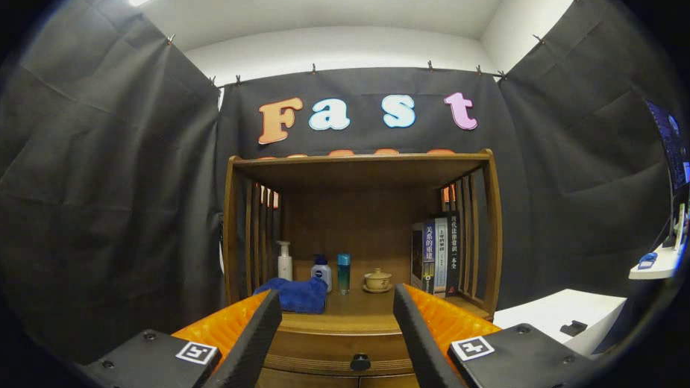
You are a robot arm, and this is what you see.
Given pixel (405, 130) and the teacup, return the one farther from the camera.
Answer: pixel (405, 130)
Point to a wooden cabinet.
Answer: (361, 242)
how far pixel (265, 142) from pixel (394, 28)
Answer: 196.2cm
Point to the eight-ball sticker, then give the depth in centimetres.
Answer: I can't spot any eight-ball sticker.
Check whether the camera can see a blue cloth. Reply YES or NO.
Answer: YES
